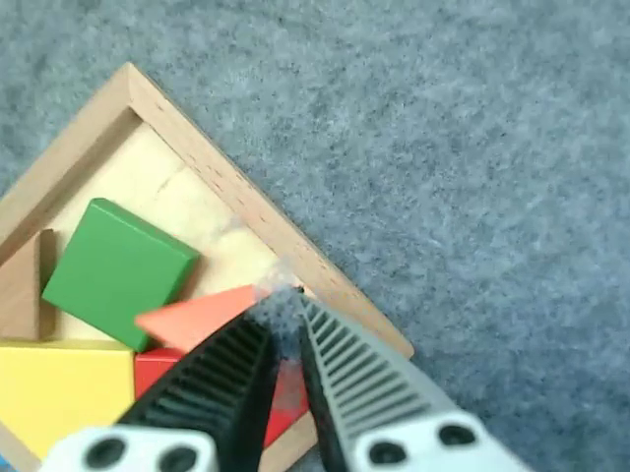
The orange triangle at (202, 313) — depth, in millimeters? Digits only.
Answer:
132
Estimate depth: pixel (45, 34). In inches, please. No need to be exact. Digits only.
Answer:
5
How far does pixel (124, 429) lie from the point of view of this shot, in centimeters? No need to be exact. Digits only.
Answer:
7
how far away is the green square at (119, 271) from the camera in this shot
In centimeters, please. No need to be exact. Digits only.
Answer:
13
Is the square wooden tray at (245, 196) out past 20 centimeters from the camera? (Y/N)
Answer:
N
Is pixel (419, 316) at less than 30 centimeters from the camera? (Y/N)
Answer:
Y
